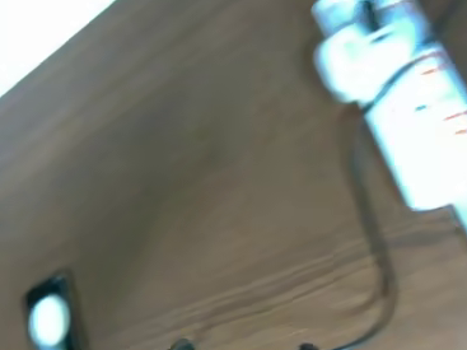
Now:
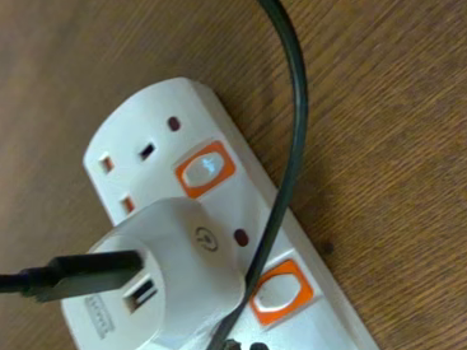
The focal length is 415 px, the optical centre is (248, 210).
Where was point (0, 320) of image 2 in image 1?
[196, 112]
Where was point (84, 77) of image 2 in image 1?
out of view
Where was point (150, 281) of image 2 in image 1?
[384, 35]
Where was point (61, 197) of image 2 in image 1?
[269, 38]
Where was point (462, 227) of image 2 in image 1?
out of view
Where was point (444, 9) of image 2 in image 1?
out of view
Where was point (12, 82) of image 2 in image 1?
out of view
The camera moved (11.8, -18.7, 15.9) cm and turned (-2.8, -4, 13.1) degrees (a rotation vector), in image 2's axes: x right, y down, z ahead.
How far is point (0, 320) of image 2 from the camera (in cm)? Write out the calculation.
Match in image 1: (196, 112)
Lens distortion: small
Without the rotation = (196, 112) rotated by (2.8, 4, -13.1) degrees = (201, 103)
Shift in y = 103 - 320 = -217 px
Pixels from centre = 103 - 210 = -107 px
Depth = (focal length · move down - pixels from centre · move ahead) / shift = (415 · (-18.7) - (-107) · 15.9) / (-217) = (-7760.5 - (-1701.3)) / (-217) = -6059.2 / (-217) = 27.9 cm
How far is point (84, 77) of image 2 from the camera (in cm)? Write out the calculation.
Match in image 1: out of view, so can't triangulate
Estimated depth ≈ 23.4 cm
